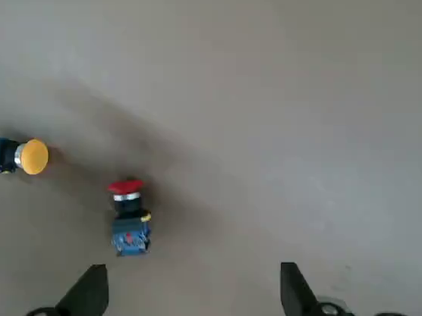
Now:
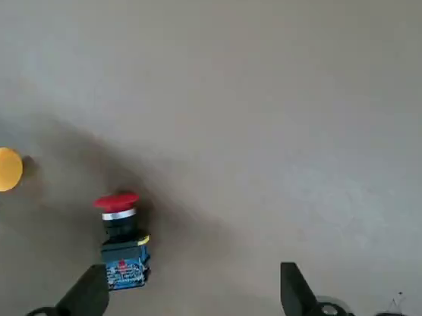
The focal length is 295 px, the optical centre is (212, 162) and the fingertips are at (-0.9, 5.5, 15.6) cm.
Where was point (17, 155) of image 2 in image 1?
[44, 146]
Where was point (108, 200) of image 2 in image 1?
[118, 185]
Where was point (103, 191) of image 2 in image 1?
[114, 177]
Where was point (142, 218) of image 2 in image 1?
[145, 197]
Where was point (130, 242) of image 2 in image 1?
[135, 218]
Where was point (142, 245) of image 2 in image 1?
[144, 222]
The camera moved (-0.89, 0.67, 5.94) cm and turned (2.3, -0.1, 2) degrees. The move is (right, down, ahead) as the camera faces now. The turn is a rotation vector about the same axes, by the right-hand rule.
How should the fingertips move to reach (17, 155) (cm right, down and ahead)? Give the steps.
Same point in image 1: (44, 146)
Lens distortion: small
Corrected for the turn = (44, 146) rotated by (-2.3, 0.1, -2) degrees = (45, 164)
Parallax in x = 45 - 17 = 28 px
Pixels from centre = 45 - 212 = -167 px
Depth = (focal length * move right - pixels from centre * move ahead) / parallax = (295 * (-0.89) - (-167) * 5.94) / 28 = (-262.55 - (-991.98)) / 28 = 729.43 / 28 = 26.1 cm
Right of the camera ~ -17.6 cm
Down from the camera ~ -0.6 cm
Offset = (right, down, depth) - fingertips = (-17.6, -0.6, 26.1) - (-0.9, 5.5, 15.6) = (-16.7, -6.1, 10.5) cm
Would the fingertips close on that exact spot? no
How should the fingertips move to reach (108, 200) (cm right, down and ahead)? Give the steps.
Same point in image 1: (118, 185)
Lens distortion: small
Corrected for the turn = (118, 185) rotated by (-2.3, 0.1, -2) degrees = (119, 200)
Parallax in x = 119 - 108 = 11 px
Pixels from centre = 119 - 212 = -93 px
Depth = (focal length * move right - pixels from centre * move ahead) / parallax = (295 * (-0.89) - (-93) * 5.94) / 11 = (-262.55 - (-552.42)) / 11 = 289.87 / 11 = 26.4 cm
Right of the camera = (x - centre x) * depth / focal length = (108 - 212) * 26.4 / 295 = -9.3 cm
Down from the camera = (y - centre y) * depth / focal length = (200 - 162) * 26.4 / 295 = 3.4 cm
Offset = (right, down, depth) - fingertips = (-9.3, 3.4, 26.4) - (-0.9, 5.5, 15.6) = (-8.4, -2.1, 10.8) cm
Would the fingertips close on that exact spot? no
